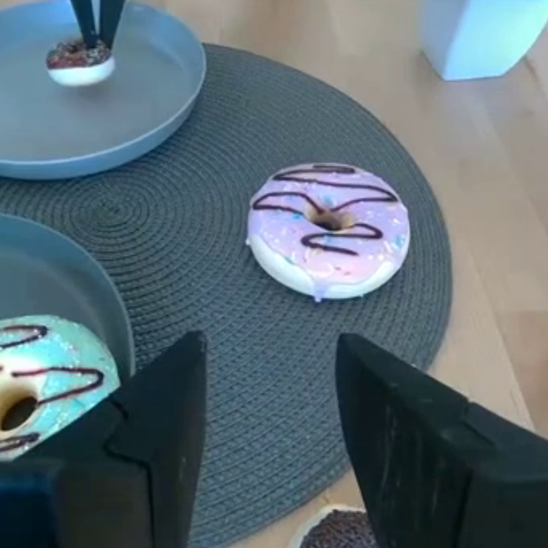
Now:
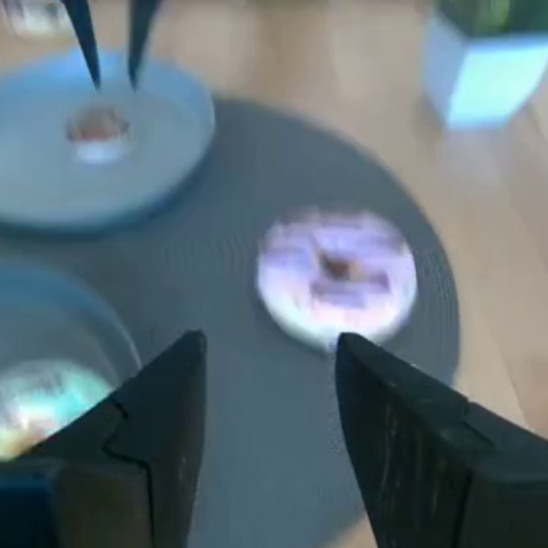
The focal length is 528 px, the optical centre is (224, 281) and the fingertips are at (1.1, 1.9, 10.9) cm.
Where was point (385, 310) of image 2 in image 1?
[378, 260]
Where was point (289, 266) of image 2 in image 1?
[280, 216]
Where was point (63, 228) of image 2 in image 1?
[46, 173]
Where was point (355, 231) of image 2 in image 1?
[348, 183]
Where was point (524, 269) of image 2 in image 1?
[518, 224]
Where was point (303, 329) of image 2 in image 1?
[295, 280]
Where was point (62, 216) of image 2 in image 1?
[44, 162]
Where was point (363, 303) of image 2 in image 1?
[356, 253]
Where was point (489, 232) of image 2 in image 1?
[483, 188]
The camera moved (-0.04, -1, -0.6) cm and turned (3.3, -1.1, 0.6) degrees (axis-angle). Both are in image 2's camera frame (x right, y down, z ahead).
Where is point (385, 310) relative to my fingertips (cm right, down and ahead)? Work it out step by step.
In image 1: (378, 260)
Lens distortion: small
Corrected for the turn = (378, 260) rotated by (-3.3, 1.1, -0.6) degrees = (389, 289)
Disparity in y = 289 - 310 = -21 px
Pixels from centre = 289 - 281 = 8 px
Depth = (focal length · move down - pixels from centre · move ahead) / disparity = (528 · (-1) - 8 · (-0.6)) / (-21) = (-528 - (-4.8)) / (-21) = -523.2 / (-21) = 24.9 cm
Right of the camera = (x - centre x) · depth / focal length = (385 - 224) · 24.9 / 528 = 7.6 cm
Down from the camera = (y - centre y) · depth / focal length = (310 - 281) · 24.9 / 528 = 1.4 cm
From the fingertips = (right, down, depth) - fingertips = (7.6, 1.4, 24.9) - (1.1, 1.9, 10.9) = (6.5, -0.5, 14.0) cm
Is that point where the fingertips would close? no
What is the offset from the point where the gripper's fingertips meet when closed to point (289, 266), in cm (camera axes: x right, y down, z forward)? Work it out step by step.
In image 1: (280, 216)
Lens distortion: small
Corrected for the turn = (280, 216) rotated by (-3.3, 1.1, -0.6) degrees = (289, 246)
Disparity in y = 246 - 266 = -20 px
Pixels from centre = 246 - 281 = -35 px
Depth = (focal length · move down - pixels from centre · move ahead) / disparity = (528 · (-1) - (-35) · (-0.6)) / (-20) = (-528 - 21) / (-20) = -549 / (-20) = 27.4 cm
Right of the camera = (x - centre x) · depth / focal length = (289 - 224) · 27.4 / 528 = 3.4 cm
Down from the camera = (y - centre y) · depth / focal length = (266 - 281) · 27.4 / 528 = -0.8 cm
From the fingertips = (right, down, depth) - fingertips = (3.4, -0.8, 27.4) - (1.1, 1.9, 10.9) = (2.3, -2.7, 16.5) cm
Is that point where the fingertips would close? no
